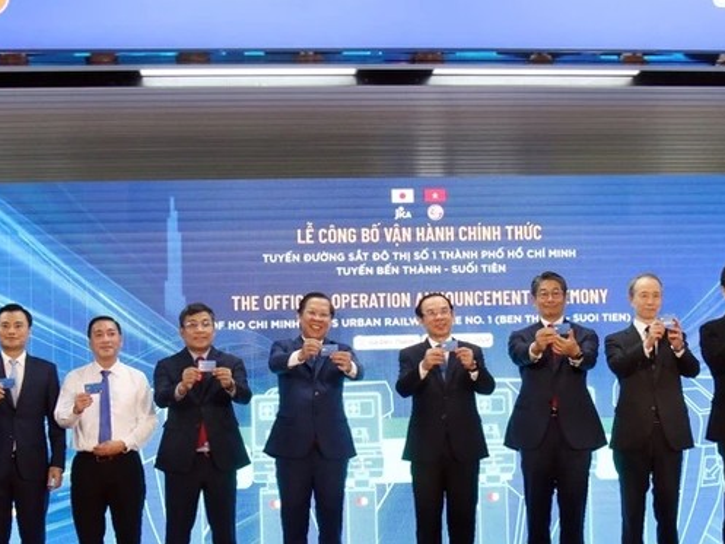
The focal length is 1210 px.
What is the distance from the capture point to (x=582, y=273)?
719cm

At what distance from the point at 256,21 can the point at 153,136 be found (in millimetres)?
2957

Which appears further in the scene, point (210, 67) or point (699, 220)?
point (699, 220)

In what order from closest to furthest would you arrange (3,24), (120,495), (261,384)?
(3,24), (120,495), (261,384)

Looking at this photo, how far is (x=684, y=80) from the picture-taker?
3.97 metres

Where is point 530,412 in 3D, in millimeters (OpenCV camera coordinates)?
(789, 658, 5647)

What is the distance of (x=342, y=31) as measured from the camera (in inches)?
147

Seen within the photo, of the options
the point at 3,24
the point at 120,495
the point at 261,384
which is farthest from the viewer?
the point at 261,384

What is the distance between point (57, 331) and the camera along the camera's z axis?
273 inches

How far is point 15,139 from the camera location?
6579mm

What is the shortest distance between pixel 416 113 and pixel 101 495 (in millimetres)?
2449

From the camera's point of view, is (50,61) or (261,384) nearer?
(50,61)

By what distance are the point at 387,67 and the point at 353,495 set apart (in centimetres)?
365

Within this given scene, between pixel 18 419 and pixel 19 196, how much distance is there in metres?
1.84

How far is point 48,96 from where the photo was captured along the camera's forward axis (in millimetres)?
5786

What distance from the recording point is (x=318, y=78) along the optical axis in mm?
3889

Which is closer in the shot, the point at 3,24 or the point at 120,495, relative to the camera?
the point at 3,24

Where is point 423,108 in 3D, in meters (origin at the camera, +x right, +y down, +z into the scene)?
(0.31, -0.82, 6.11)

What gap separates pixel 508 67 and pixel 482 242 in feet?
11.0

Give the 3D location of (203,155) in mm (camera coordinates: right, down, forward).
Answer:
(-924, -678, 7068)

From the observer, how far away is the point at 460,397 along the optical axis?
568 centimetres

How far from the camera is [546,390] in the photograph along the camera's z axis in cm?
565

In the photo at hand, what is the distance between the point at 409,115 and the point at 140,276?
1916mm
